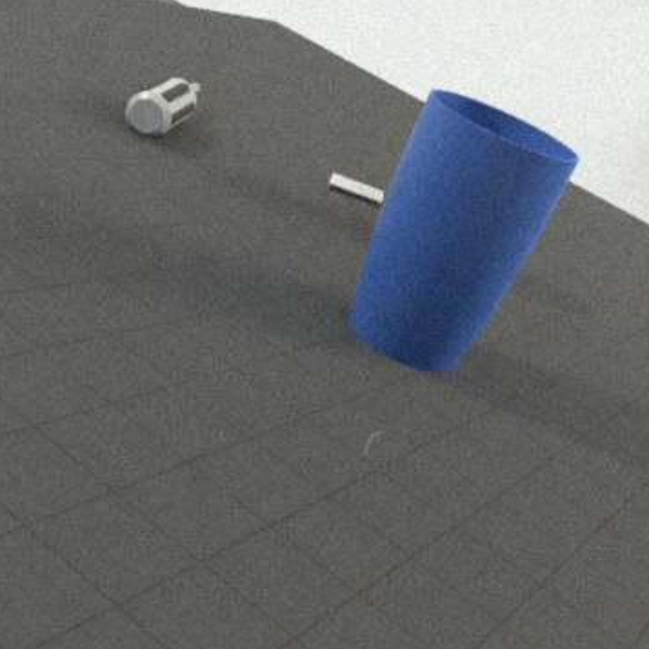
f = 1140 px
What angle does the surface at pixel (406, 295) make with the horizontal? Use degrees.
83 deg

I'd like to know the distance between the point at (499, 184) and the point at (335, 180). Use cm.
22 cm

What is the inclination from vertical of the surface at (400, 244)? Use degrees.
4 deg

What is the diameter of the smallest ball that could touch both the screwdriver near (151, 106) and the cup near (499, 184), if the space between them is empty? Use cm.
16 cm

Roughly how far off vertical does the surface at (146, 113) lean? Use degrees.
0 deg

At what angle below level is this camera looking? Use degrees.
22 deg

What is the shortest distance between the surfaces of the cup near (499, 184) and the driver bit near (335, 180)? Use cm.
15 cm

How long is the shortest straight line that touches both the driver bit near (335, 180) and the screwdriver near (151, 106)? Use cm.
8 cm

